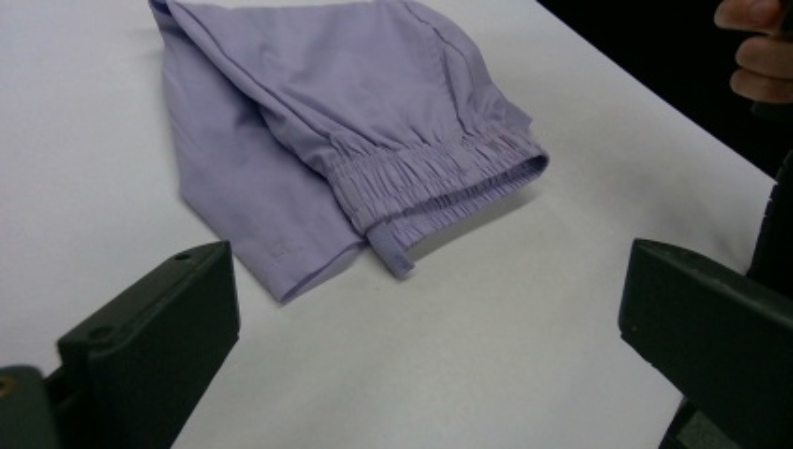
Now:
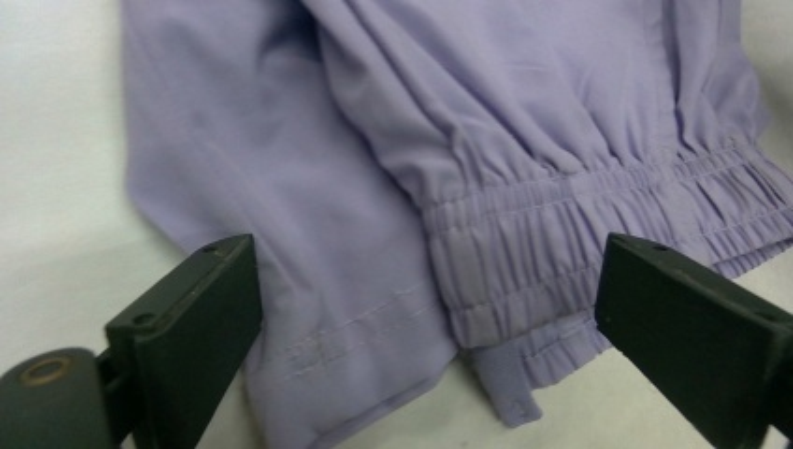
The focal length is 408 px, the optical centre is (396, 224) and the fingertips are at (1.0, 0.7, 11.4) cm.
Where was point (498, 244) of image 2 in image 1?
[363, 180]
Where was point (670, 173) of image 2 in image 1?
[458, 145]
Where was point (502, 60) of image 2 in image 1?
[358, 111]
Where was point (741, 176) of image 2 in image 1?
[497, 141]
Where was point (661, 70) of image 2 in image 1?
[448, 102]
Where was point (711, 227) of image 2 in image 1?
[482, 163]
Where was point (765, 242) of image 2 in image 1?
[511, 165]
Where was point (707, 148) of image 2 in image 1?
[480, 132]
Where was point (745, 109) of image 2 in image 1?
[499, 112]
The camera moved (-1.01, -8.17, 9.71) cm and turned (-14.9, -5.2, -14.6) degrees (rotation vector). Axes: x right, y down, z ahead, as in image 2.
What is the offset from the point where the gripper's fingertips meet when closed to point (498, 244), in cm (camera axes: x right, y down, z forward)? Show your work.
In image 1: (363, 180)
Lens distortion: small
Without the rotation = (363, 180) rotated by (14.9, 5.2, 14.6) degrees = (426, 66)
Parallax in y = 66 - 244 = -178 px
Pixels from centre = 66 - 224 = -158 px
Depth = (focal length × move down - pixels from centre × move ahead) / parallax = (408 × (-8.17) - (-158) × 9.71) / (-178) = (-3333.36 - (-1534.18)) / (-178) = -1799.18 / (-178) = 10.1 cm
Right of the camera = (x - centre x) × depth / focal length = (498 - 396) × 10.1 / 408 = 2.5 cm
Down from the camera = (y - centre y) × depth / focal length = (244 - 224) × 10.1 / 408 = 0.5 cm
From the fingertips = (right, down, depth) - fingertips = (2.5, 0.5, 10.1) - (1.0, 0.7, 11.4) = (1.5, -0.2, -1.3) cm
Between the fingers? yes
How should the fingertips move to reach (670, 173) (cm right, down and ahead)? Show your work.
In image 1: (458, 145)
Lens distortion: small
Without the rotation = (458, 145) rotated by (14.9, 5.2, 14.6) degrees = (538, 50)
Parallax in x = 538 - 670 = -132 px
Pixels from centre = 538 - 396 = 142 px
Depth = (focal length × move right - pixels from centre × move ahead) / parallax = (408 × (-1.01) - 142 × 9.71) / (-132) = (-412.08 - 1378.82) / (-132) = -1790.9 / (-132) = 13.6 cm
Right of the camera = (x - centre x) × depth / focal length = (670 - 396) × 13.6 / 408 = 9.1 cm
Down from the camera = (y - centre y) × depth / focal length = (173 - 224) × 13.6 / 408 = -1.7 cm
From the fingertips = (right, down, depth) - fingertips = (9.1, -1.7, 13.6) - (1.0, 0.7, 11.4) = (8.1, -2.4, 2.2) cm
Between the fingers? no
